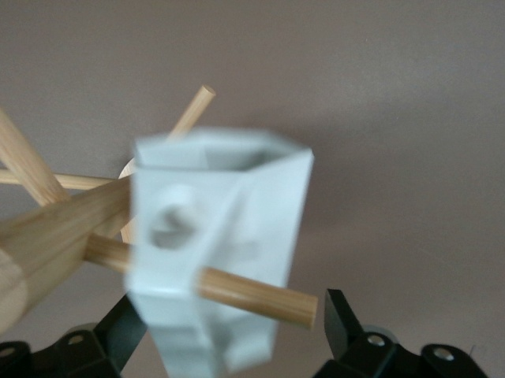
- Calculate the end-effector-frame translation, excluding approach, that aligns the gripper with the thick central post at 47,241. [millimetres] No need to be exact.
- Left: 48 mm; up: 55 mm
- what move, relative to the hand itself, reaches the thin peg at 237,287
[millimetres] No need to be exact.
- Right: 5 mm; up: 40 mm; back: 69 mm
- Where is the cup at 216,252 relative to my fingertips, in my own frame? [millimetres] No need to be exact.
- Left: 3 mm; up: 45 mm; back: 51 mm
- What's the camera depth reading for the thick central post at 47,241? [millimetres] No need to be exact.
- Approximately 85 mm
